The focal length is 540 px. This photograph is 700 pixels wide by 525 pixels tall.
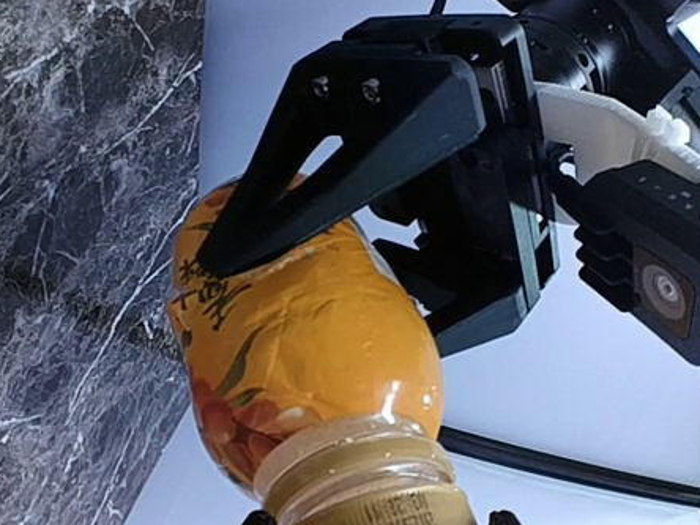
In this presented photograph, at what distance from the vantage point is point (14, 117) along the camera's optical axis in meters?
0.28

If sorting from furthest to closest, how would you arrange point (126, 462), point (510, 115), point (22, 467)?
point (126, 462) > point (22, 467) > point (510, 115)

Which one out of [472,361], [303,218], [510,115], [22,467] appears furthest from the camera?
[472,361]

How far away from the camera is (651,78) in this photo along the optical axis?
203 mm

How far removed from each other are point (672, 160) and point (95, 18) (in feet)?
1.17

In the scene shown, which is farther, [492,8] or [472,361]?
[472,361]

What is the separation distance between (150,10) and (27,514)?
1.455 feet

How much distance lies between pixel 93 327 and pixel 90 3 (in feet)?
0.92

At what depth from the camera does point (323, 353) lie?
10.7 cm

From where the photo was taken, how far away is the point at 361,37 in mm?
162

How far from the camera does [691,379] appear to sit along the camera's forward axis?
0.65 meters

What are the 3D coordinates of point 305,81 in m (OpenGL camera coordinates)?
(-0.014, 0.053, -0.154)

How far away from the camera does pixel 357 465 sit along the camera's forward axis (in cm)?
9.1

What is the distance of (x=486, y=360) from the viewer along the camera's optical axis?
2.374ft

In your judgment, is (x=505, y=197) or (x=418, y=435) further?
(x=505, y=197)

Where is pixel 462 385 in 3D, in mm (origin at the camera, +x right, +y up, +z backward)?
(165, -181, -768)

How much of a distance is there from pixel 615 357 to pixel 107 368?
0.62 metres

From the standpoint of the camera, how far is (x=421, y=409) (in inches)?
4.42

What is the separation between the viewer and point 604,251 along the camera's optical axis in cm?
12.7

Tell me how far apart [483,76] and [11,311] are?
34.5cm

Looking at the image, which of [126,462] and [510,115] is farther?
[126,462]

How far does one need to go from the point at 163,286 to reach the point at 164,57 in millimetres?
257

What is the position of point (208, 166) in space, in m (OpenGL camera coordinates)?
(-0.172, 0.116, -0.635)
